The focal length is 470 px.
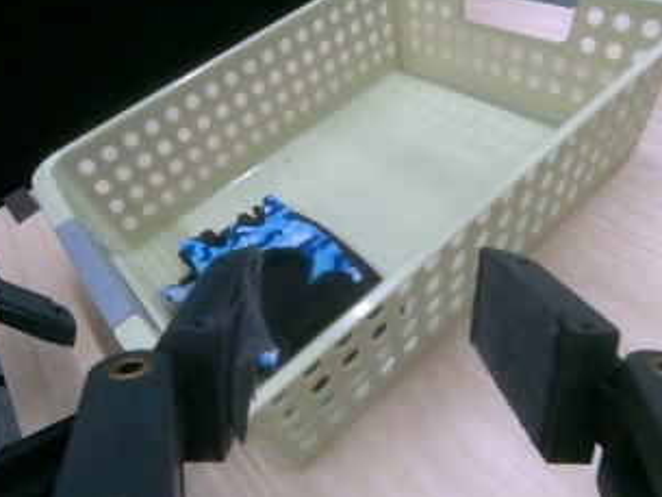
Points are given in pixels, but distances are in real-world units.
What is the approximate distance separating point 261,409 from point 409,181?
0.200 m

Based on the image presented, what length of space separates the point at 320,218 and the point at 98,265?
0.141 m

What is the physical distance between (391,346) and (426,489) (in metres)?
0.060

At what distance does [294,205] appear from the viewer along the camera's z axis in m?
0.313

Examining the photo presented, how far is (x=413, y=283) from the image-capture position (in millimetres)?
174

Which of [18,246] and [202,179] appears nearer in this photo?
[202,179]

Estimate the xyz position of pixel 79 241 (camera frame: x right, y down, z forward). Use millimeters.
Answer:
(-112, -3, 208)

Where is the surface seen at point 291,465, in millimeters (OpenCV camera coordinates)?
(-17, 93, 201)

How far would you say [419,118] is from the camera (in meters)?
0.343

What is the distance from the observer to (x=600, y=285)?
0.762 ft

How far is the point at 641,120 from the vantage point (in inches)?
10.04

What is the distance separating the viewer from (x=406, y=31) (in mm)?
366

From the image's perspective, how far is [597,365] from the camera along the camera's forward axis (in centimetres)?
7.0

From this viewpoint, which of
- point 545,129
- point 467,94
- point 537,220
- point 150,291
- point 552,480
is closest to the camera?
point 552,480

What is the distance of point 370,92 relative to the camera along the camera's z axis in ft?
1.236

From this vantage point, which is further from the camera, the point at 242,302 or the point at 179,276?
the point at 179,276

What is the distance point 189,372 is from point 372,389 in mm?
147

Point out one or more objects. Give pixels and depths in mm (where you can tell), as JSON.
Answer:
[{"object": "glove", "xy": [285, 268], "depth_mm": 250}, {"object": "basket", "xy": [558, 129]}]
